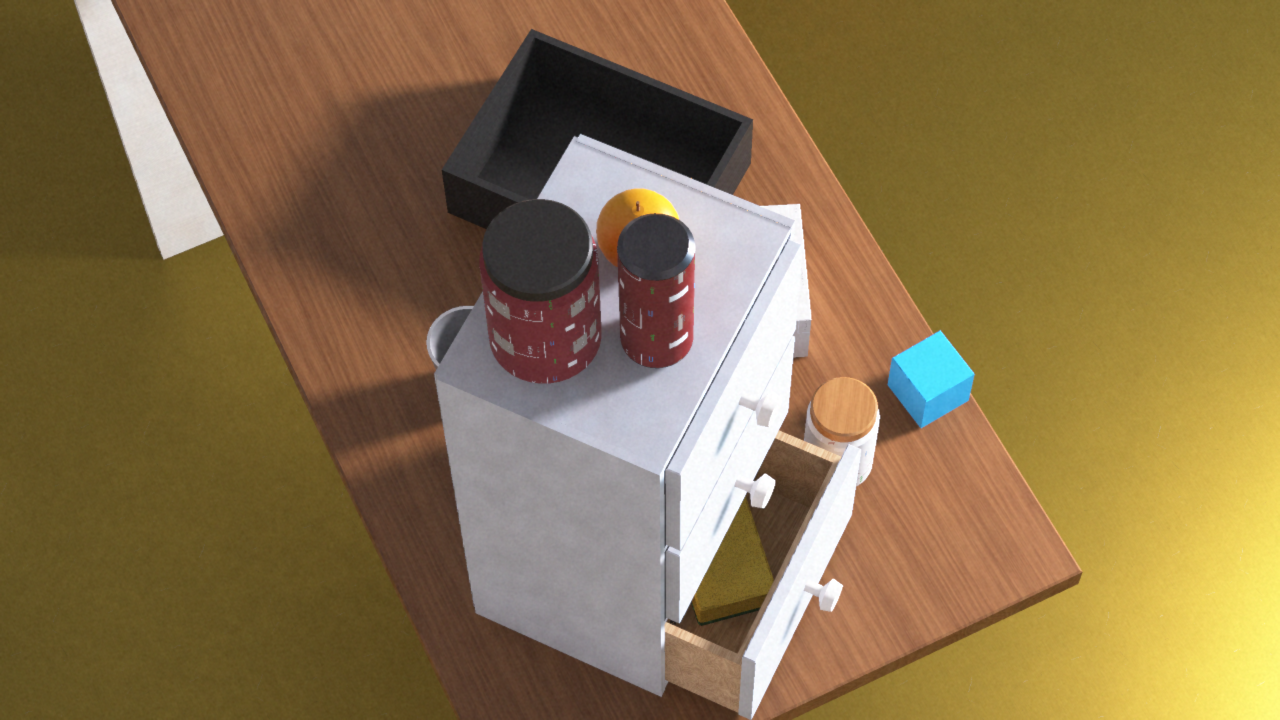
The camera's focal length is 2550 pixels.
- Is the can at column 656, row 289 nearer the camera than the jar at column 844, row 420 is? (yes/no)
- yes
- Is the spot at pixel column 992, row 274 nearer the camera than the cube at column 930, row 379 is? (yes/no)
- no
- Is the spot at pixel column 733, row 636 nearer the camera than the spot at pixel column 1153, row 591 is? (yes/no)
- yes
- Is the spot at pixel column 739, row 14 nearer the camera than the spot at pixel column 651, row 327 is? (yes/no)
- no
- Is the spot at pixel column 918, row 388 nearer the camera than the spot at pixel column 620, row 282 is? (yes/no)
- no
